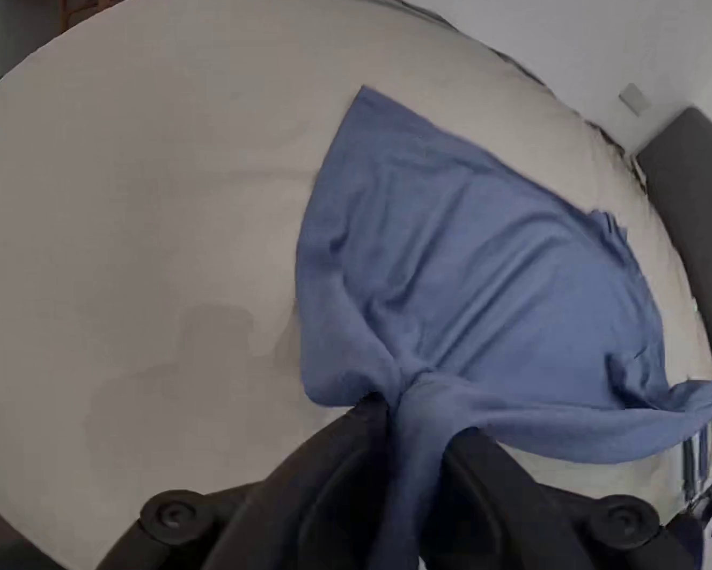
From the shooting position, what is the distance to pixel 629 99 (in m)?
0.804

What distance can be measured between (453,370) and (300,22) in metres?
0.695

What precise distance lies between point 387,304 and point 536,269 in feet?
0.709

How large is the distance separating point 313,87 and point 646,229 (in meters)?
1.045

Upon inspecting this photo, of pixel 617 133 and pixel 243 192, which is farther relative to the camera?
pixel 617 133

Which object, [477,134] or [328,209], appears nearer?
[328,209]

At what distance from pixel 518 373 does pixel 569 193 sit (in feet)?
1.488

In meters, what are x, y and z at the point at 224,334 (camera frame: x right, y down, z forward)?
(-0.100, 0.038, 0.218)

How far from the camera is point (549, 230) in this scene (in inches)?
15.12

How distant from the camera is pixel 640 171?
0.939 meters

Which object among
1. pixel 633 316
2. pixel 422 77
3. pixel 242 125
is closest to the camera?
pixel 242 125

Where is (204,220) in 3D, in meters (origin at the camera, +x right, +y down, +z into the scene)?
(-0.137, -0.054, 0.249)

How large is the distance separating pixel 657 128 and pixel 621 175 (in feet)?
1.940

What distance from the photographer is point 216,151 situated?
0.282 m

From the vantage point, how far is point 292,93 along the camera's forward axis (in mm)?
359

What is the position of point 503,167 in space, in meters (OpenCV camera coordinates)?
(0.233, -0.188, 0.425)

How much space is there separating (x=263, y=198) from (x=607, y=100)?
5.002 ft

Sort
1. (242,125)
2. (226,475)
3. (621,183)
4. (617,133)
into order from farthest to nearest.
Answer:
(617,133) → (621,183) → (242,125) → (226,475)

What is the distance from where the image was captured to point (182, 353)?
7.96 inches

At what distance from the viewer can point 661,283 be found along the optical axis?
1.768ft

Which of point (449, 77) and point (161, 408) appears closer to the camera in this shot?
point (161, 408)

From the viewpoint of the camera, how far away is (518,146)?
1.678 ft

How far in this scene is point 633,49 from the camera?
0.613m
